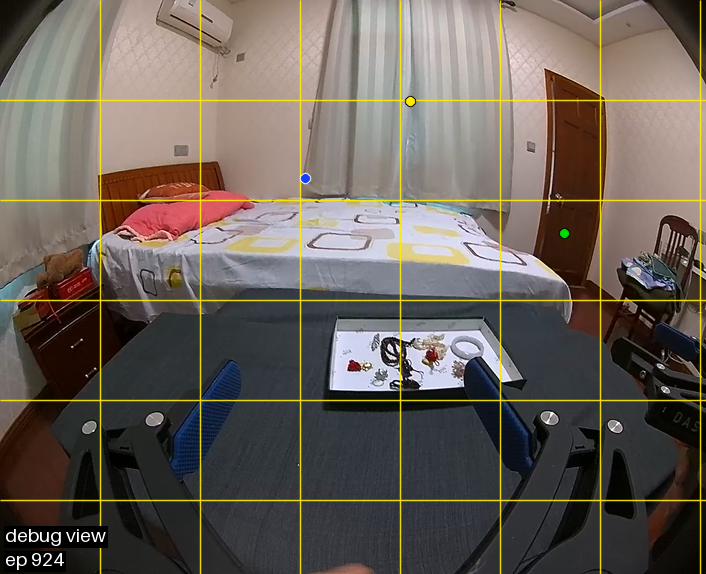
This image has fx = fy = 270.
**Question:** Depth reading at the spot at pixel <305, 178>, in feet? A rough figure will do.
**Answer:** 7 feet

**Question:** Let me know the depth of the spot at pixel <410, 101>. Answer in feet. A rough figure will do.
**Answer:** 5 feet

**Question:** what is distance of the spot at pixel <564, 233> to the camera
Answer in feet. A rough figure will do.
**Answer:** 6 feet

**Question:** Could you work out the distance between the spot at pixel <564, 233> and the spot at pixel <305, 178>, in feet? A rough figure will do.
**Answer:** 8 feet

